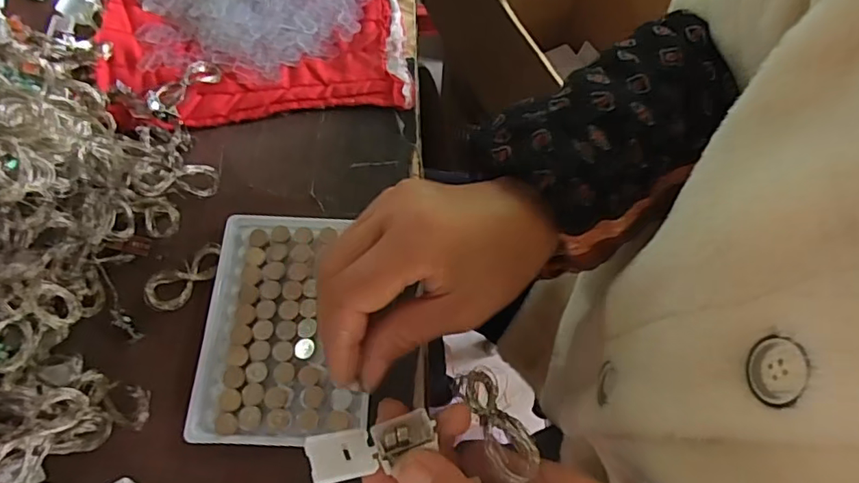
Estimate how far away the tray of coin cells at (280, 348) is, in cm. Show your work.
Edge pixels: (276, 216), (276, 446)
Actual size ≈ 13.1 cm
Size in the image = 446 − 216 = 230 px
Focal length ≈ 540 px
Depth = focal length × actual size / size in the image = 540 × 13.1 / 230 = 30.8 cm
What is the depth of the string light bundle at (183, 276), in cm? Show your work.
Edge pixels: (143, 295), (220, 251)
Actual size ≈ 5.3 cm
Size in the image = √((220 − 143)² + (295 − 251)²) = 89 px
Depth = focal length × actual size / size in the image = 540 × 5.3 / 89 = 32.2 cm
